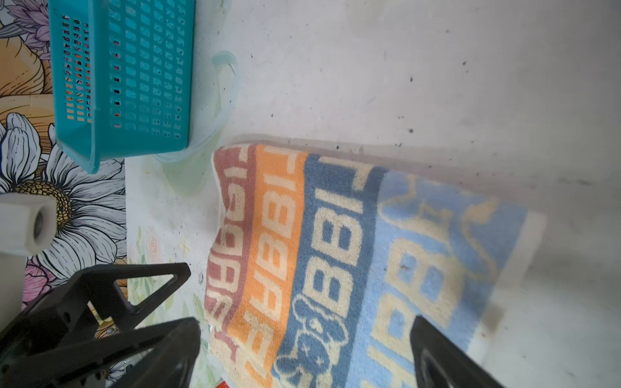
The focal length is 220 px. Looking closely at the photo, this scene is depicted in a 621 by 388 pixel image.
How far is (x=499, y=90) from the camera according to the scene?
0.357ft

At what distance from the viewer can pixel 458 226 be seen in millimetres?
107

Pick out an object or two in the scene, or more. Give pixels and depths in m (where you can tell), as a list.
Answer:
- towel [335, 268]: 0.161 m
- teal mesh basket [134, 84]

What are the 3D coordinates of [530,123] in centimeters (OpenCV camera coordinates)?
(10.6, -3.6, 10.3)

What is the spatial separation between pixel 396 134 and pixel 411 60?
4.1 centimetres

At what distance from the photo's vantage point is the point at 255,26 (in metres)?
0.21

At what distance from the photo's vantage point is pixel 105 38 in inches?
7.95

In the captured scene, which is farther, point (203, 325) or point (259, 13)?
point (203, 325)

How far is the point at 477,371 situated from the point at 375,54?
16.1 centimetres

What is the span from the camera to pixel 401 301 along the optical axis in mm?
135

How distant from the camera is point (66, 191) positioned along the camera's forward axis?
0.49 metres

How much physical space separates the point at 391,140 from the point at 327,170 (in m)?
0.04

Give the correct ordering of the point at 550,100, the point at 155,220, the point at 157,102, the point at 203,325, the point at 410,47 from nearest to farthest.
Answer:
the point at 550,100 → the point at 410,47 → the point at 157,102 → the point at 203,325 → the point at 155,220

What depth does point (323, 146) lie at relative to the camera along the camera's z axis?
17.2 cm

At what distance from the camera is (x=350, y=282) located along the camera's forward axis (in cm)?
15.5

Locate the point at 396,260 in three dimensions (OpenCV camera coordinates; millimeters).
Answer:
(56, 32, 133)

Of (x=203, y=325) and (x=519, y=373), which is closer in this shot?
(x=519, y=373)

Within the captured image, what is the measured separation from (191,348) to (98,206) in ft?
2.10
